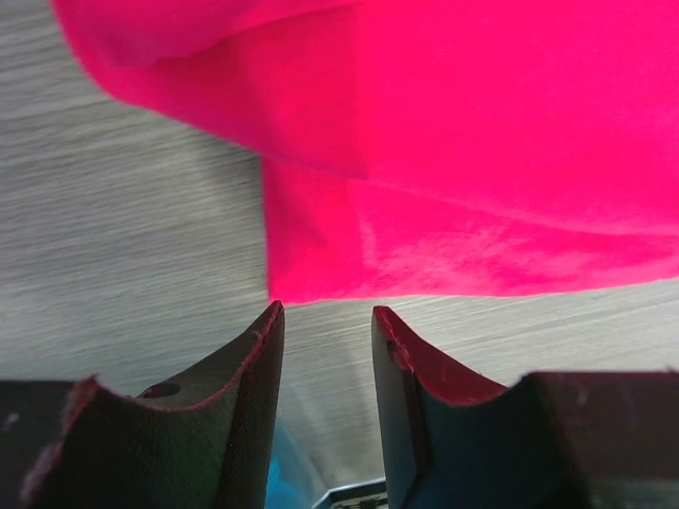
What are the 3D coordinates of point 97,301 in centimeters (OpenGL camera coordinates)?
(-9.5, -1.8, -16.1)

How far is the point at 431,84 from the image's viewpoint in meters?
0.109

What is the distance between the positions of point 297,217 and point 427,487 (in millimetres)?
93

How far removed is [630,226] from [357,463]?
1.002ft

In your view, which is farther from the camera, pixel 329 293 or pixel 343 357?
pixel 343 357

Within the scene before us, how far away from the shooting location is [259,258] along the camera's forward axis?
0.158m

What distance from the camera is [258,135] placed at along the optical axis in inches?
4.47

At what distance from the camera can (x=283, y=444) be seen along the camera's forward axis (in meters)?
0.295

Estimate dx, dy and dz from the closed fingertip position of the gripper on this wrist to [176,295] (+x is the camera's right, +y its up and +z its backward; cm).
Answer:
(-6.2, 0.3, -1.7)

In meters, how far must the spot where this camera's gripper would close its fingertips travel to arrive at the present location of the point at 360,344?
0.072

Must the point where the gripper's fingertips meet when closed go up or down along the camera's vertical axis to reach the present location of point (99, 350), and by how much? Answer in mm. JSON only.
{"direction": "down", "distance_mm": 24}

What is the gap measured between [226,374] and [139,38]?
76mm

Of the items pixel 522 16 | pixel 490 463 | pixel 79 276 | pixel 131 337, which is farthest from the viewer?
pixel 131 337

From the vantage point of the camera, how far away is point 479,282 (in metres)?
0.177

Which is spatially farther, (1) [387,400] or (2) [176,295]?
(2) [176,295]

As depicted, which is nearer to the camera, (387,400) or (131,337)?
(387,400)

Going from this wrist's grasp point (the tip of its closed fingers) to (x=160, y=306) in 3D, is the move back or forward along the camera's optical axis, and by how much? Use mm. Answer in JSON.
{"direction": "forward", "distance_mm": 20}

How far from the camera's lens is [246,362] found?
9.0 cm

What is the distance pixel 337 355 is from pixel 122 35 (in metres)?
0.171

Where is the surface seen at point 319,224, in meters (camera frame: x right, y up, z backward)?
(-0.007, 0.011, -0.143)

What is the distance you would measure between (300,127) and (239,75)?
0.79 inches

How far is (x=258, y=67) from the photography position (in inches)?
3.95

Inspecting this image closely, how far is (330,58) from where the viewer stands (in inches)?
3.98

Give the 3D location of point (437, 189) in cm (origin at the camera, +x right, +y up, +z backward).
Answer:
(3.1, 2.1, -13.2)

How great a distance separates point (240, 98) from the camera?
105 millimetres

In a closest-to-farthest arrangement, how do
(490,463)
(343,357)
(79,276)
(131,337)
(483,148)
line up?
(490,463)
(483,148)
(79,276)
(131,337)
(343,357)

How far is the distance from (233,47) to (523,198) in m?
0.098
